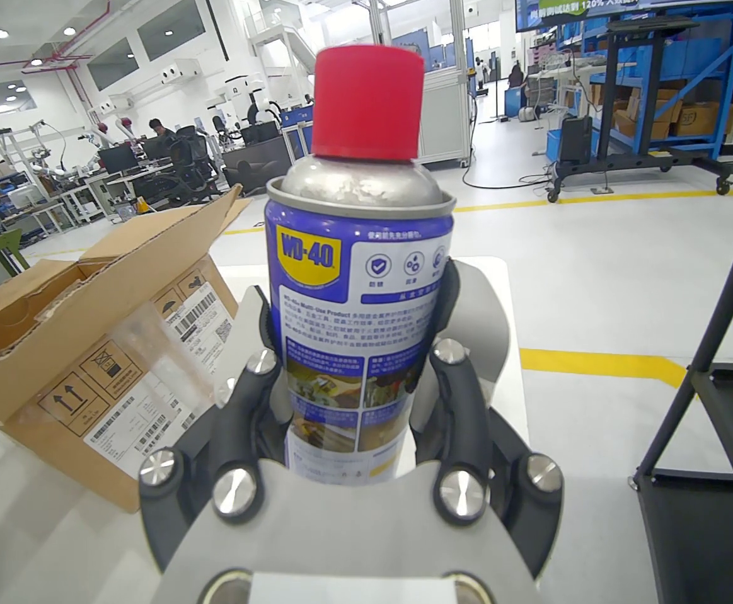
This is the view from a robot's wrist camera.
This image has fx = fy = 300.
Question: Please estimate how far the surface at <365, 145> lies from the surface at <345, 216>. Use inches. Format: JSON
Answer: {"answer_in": 0.8}

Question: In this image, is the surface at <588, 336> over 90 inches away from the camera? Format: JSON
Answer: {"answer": false}

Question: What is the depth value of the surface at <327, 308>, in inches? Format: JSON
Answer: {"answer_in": 3.4}

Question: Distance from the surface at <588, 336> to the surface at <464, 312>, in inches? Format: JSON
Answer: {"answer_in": 54.0}

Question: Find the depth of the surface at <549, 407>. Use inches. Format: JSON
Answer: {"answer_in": 38.8}

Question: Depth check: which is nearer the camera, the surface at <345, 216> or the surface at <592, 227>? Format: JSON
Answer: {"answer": "surface at <345, 216>"}

